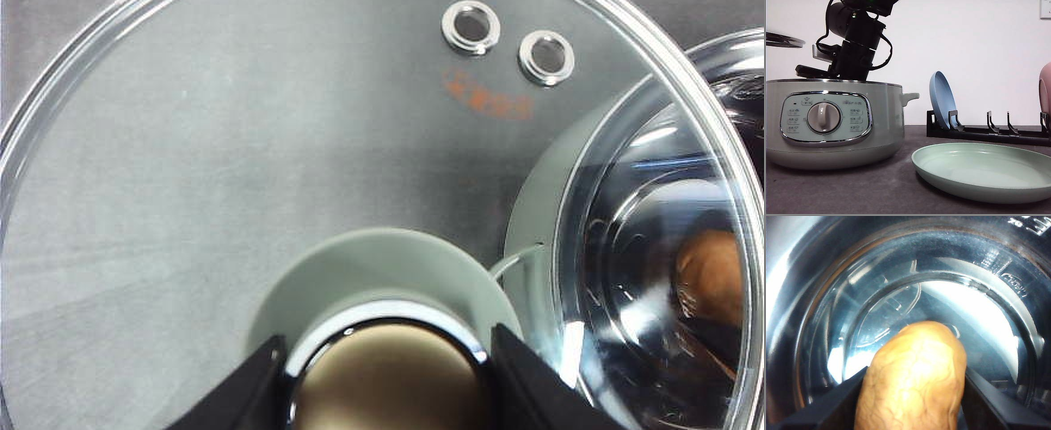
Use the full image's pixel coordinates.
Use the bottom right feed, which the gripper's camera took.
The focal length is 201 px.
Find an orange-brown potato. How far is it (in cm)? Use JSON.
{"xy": [915, 381], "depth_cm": 7.6}
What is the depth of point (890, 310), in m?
0.15
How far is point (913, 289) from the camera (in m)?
0.15
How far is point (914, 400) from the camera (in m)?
0.07
